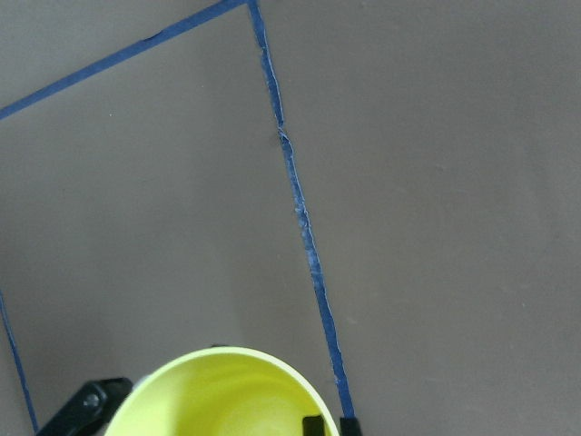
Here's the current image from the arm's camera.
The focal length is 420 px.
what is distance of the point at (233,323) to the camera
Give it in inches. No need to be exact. Approx. 15 in
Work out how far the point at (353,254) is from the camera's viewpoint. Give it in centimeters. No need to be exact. Approx. 32 cm
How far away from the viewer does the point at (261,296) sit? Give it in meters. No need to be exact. Approx. 0.36 m
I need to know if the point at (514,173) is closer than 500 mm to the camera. Yes
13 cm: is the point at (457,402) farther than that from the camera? Yes
